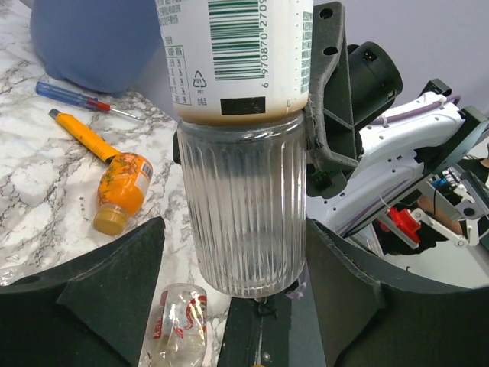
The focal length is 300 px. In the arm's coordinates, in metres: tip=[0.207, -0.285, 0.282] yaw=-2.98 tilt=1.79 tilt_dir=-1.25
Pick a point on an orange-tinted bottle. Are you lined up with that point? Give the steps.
Orange-tinted bottle: at (124, 183)
Where the gripper would land if lowered straight down: (233, 225)
Gap right in the image ≈ -0.052 m
Gap up in the image ≈ 0.233 m
Image right, in the arm's axes = (cos(yaw), sin(yaw)) = (cos(-2.98), sin(-2.98)) = (-0.987, -0.161)
Image up, in the arm's axes = (-sin(yaw), cos(yaw)) = (0.161, -0.987)
Move = gap right × image right + gap up × image up = -0.052 × (-0.987, -0.161) + 0.233 × (0.161, -0.987) = (0.089, -0.222) m
Target = tip + move = (0.207, -0.285) + (0.089, -0.222) = (0.296, -0.507) m
Length of the move = √(0.089² + (-0.222)²) = 0.239 m
Lined up (within 0.02 m)? 0.239 ≥ 0.02, so no
